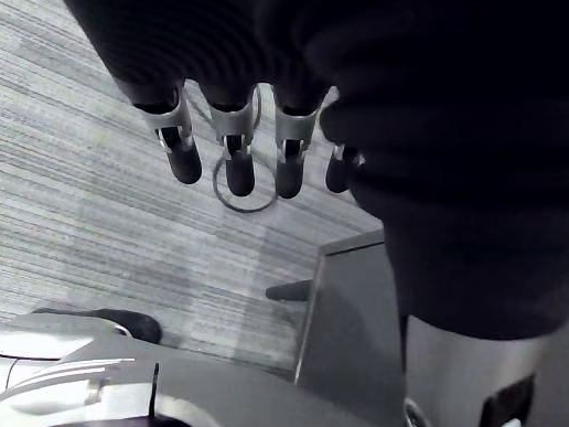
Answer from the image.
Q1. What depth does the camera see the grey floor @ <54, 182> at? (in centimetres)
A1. ~55.3 cm

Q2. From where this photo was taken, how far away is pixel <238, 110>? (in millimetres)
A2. ~123 mm

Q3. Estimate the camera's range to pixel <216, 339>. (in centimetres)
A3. ~60.9 cm

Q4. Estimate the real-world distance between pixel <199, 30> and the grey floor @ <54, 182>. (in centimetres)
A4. ~58.7 cm

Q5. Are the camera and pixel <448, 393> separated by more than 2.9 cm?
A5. Yes

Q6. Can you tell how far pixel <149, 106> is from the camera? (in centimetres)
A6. ~11.7 cm

